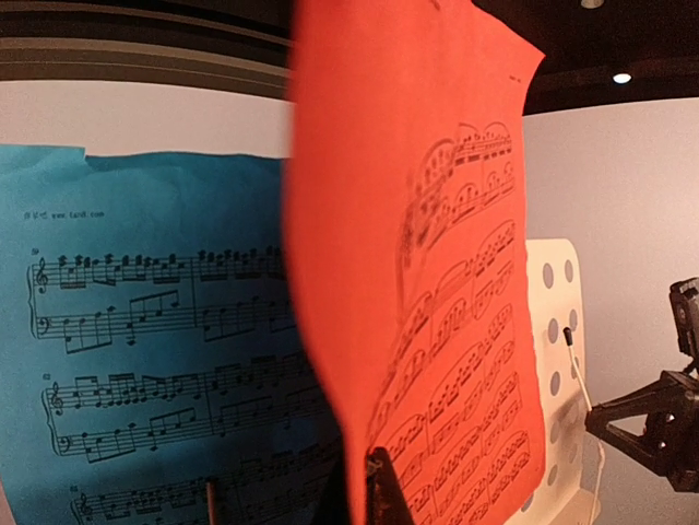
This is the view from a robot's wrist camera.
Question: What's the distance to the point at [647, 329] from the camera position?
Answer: 513 mm.

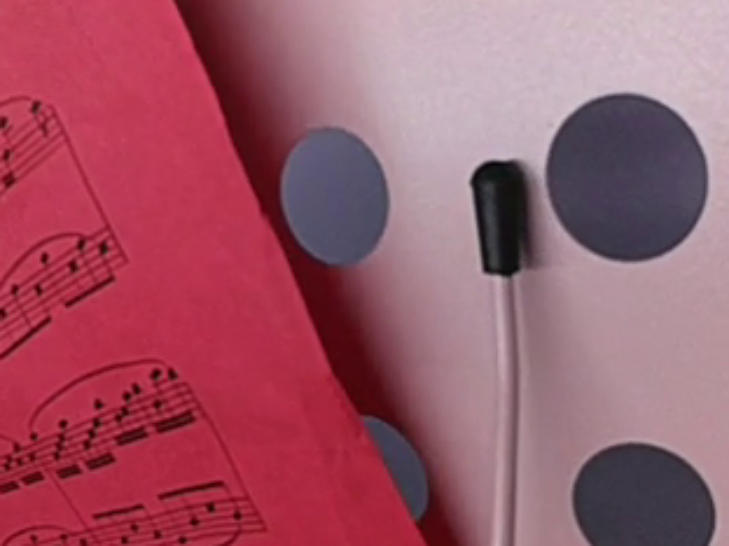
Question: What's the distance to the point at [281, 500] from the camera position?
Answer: 124 mm.

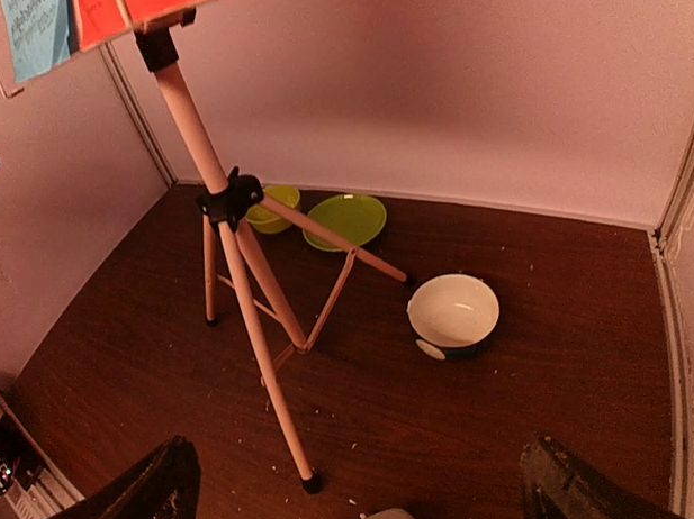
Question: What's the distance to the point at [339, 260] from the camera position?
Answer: 631 mm.

